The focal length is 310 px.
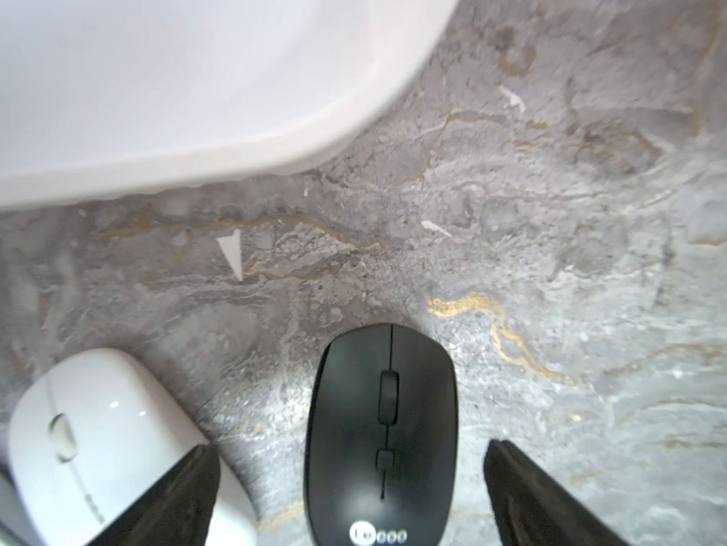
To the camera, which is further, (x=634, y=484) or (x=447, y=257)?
(x=634, y=484)

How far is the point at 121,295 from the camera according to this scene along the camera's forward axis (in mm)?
122

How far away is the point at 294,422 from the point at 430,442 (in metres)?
0.059

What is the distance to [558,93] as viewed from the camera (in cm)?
12.4

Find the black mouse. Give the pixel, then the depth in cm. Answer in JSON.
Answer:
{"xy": [382, 425], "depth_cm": 11.2}

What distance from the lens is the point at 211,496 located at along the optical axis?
0.087 meters

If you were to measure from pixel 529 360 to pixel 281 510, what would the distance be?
0.427 ft

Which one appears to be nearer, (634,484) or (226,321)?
(226,321)

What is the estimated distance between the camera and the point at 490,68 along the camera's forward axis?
12.0cm

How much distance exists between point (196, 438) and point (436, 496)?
0.325ft

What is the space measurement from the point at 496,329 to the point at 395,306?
0.149ft

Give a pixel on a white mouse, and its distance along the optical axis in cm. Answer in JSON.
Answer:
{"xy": [102, 435], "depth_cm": 11.0}

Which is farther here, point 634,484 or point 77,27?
point 634,484

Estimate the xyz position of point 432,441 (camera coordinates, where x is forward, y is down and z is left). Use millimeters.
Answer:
(113, 58, -25)

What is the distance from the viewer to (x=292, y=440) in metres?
0.135

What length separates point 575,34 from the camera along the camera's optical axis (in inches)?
4.77

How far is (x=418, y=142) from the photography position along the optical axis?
0.122 metres

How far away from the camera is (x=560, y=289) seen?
0.134 meters

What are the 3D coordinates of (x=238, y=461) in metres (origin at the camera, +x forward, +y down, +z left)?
(0.135, 0.080, 0.056)
